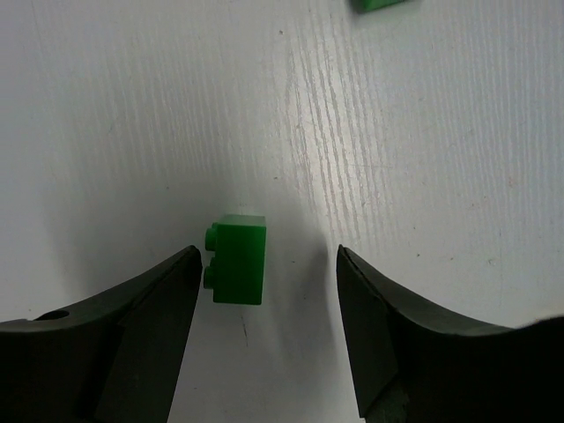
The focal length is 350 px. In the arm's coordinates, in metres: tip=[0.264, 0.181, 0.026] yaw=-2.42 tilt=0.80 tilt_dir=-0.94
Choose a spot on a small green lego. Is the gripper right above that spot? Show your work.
Small green lego: pixel (238, 258)
Going straight down, the gripper lands at: (267, 255)
Error right in the picture ≈ -0.012 m
Error up in the picture ≈ 0.001 m
Picture right, in the arm's axes = (cos(yaw), sin(yaw)) = (cos(-2.42), sin(-2.42)) = (-0.751, -0.661)
Picture up, in the arm's axes = (-sin(yaw), cos(yaw)) = (0.661, -0.751)
Move = error right * picture right + error up * picture up = -0.012 * (-0.751, -0.661) + 0.001 * (0.661, -0.751) = (0.010, 0.007) m
Target = tip + move = (0.264, 0.181) + (0.010, 0.007) = (0.274, 0.188) m
Distance to move = sqrt(0.010^2 + 0.007^2) = 0.012 m
Lined up (within 0.02 m)? 0.012 < 0.02, so yes
